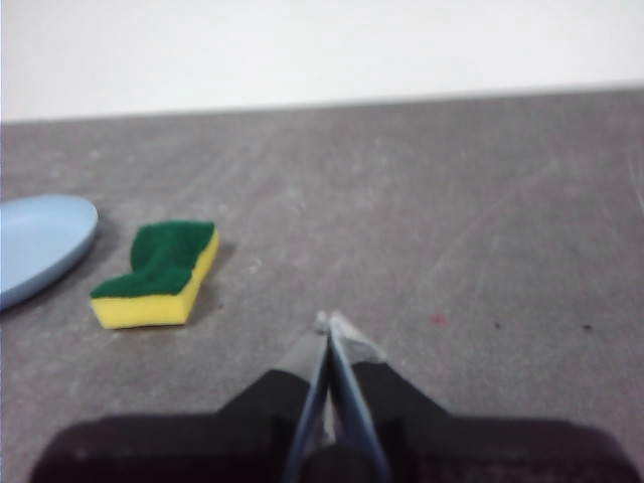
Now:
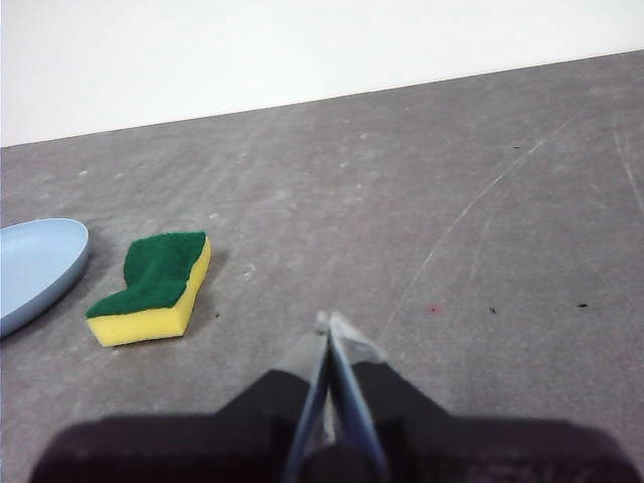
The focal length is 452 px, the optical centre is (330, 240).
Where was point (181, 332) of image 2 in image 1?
[183, 321]
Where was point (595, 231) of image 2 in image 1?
[604, 256]
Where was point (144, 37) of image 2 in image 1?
[167, 25]
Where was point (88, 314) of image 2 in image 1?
[91, 294]
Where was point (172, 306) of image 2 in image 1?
[176, 294]
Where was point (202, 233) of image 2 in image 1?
[211, 224]
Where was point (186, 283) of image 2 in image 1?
[192, 272]
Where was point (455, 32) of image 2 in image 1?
[476, 47]
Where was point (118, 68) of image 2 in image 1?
[138, 54]
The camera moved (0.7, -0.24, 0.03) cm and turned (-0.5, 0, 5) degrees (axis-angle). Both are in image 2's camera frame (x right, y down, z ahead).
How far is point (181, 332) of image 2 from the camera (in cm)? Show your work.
Match in image 1: (183, 321)
Lens distortion: small
Corrected for the turn = (183, 321) rotated by (0.5, 0, -5) degrees = (191, 329)
Parallax in x = 191 − 181 = 10 px
Pixels from centre = 191 − 330 = -139 px
Depth = (focal length × move right − pixels from centre × move ahead) / parallax = (452 × 0.7 − (-139) × 0.03) / 10 = (316.4 − (-4.17)) / 10 = 320.57 / 10 = 32.1 cm
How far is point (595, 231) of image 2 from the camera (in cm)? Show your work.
Match in image 1: (604, 256)
Lens distortion: small
Corrected for the turn = (604, 256) rotated by (0.5, 0, -5) degrees = (604, 228)
Parallax in x = 604 − 595 = 9 px, too small to triangulate
Estimated depth ≈ 33.9 cm
